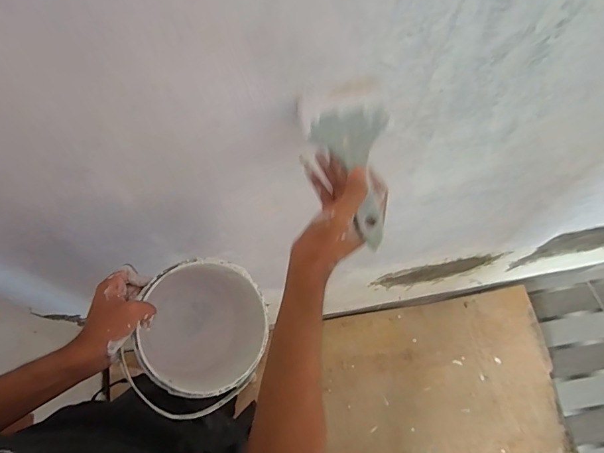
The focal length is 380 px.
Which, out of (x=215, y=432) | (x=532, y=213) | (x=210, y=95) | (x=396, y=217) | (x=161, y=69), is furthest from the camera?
(x=532, y=213)

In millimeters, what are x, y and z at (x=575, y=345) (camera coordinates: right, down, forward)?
(1045, 457, 1574)

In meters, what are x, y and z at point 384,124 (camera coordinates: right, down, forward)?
(0.088, -0.112, 0.430)

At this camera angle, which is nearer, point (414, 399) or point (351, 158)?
point (351, 158)

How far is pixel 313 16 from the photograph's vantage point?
0.35 m

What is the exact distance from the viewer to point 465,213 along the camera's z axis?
856 millimetres

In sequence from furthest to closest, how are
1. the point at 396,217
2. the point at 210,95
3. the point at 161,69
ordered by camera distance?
the point at 396,217
the point at 210,95
the point at 161,69

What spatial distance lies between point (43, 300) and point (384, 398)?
1169 mm

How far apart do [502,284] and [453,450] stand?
25.02 inches

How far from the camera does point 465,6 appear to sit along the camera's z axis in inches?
14.94

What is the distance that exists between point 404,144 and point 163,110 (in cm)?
33.4

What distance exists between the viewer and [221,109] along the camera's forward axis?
0.43 metres

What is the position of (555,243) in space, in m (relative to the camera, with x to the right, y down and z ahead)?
(0.764, 0.050, 1.241)

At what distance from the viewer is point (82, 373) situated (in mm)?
429

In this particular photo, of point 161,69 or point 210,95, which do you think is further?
point 210,95

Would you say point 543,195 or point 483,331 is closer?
point 543,195

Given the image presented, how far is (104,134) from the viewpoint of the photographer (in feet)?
1.40

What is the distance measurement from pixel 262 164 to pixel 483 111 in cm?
30.6

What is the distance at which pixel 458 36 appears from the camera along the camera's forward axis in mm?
410

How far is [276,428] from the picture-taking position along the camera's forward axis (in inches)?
13.68

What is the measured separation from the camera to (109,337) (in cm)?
43.3

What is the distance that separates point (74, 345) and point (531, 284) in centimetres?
171.5

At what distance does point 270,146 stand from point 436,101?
0.709ft
